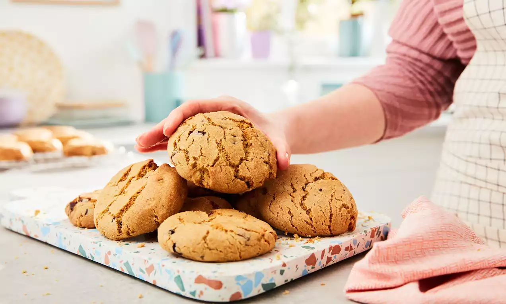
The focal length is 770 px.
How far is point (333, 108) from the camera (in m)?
0.85
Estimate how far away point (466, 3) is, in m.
0.79
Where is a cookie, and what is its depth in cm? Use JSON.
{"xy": [215, 235], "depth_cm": 59.8}
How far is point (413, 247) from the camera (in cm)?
58.9
